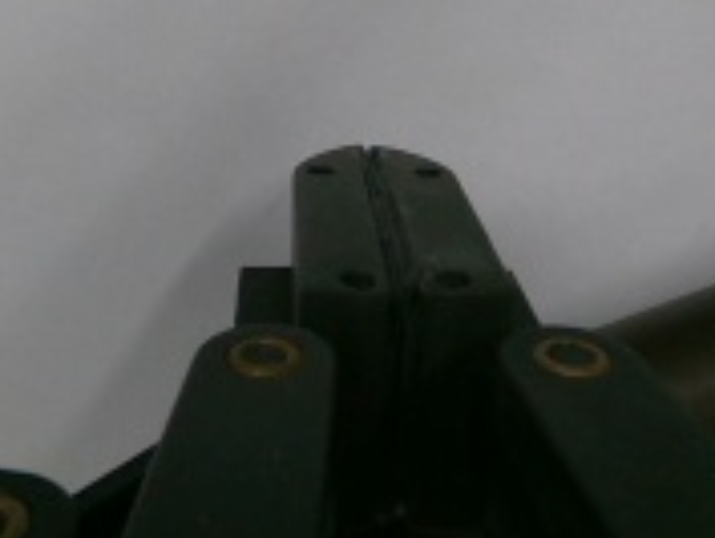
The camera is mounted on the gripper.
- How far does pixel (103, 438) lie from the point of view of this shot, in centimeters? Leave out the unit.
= 11.0
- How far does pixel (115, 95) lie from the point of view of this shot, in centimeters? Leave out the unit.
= 12.0
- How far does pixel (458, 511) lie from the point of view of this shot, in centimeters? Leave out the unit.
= 8.3
